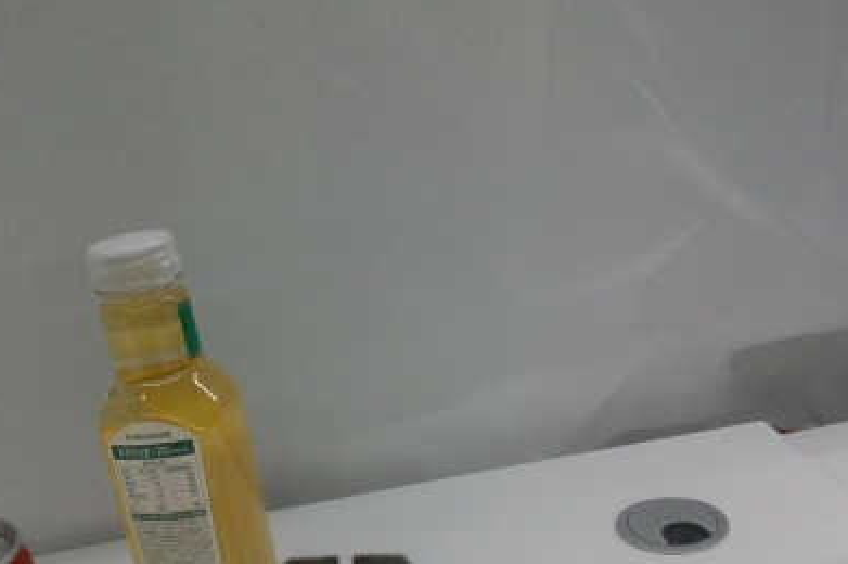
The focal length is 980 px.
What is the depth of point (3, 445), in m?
0.600
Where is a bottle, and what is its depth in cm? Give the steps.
Pixel: (174, 428)
Edge pixels: (107, 461), (247, 429)
Apparent span = √((247 - 107)² + (461 - 429)²) = 144 px
Physical span ≈ 6.7 cm
Distance = focal length × physical span / apparent span = 980 × 6.7 / 144 = 45.6 cm
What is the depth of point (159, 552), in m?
0.457
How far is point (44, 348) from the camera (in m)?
0.582
